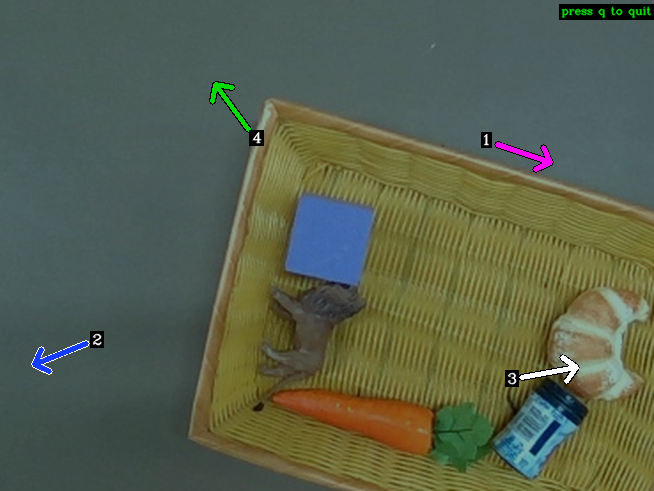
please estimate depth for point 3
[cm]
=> Maybe 53.6cm.
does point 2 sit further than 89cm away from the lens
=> no
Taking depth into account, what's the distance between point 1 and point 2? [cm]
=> Close to 48.6cm.
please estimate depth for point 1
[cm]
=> It's about 58.1cm away.
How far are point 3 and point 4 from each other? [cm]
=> 38.8cm
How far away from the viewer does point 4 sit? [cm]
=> Approximately 61.4cm.
